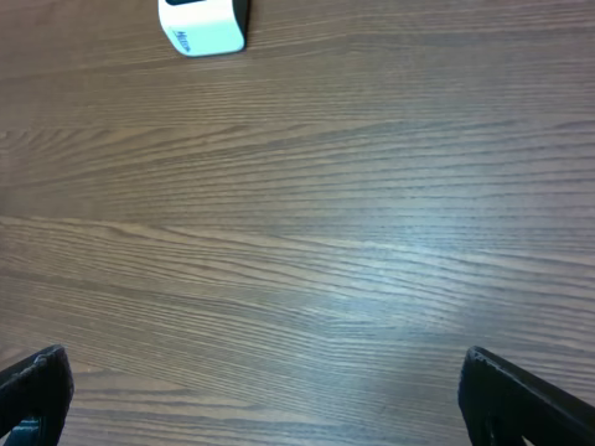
From the viewpoint of this shot, is the spot at column 25, row 315 under 220 mm away? (Y/N) N
From the viewpoint of this shot, is the spot at column 346, row 369 under 200 mm away? (Y/N) N
From the viewpoint of this shot, is the spot at column 222, row 345 under 170 mm away? (Y/N) N
From the viewpoint of this shot, is the spot at column 222, row 180 under 900 mm away? (Y/N) Y
From the viewpoint of this shot, is the spot at column 304, row 340 under 200 mm away? (Y/N) N
From the viewpoint of this shot, is the spot at column 568, row 122 under 800 mm away? (Y/N) Y
